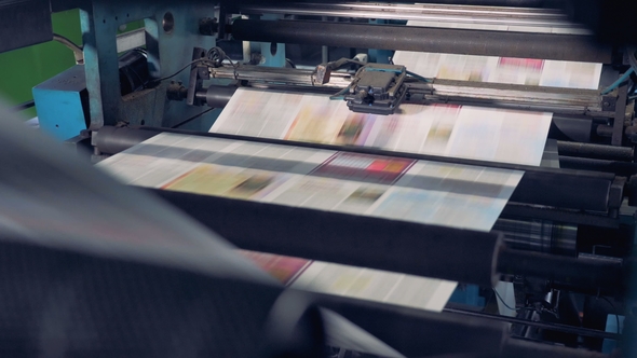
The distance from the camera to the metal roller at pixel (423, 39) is 2.9 meters.
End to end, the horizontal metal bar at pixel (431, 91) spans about 1.0 meters.
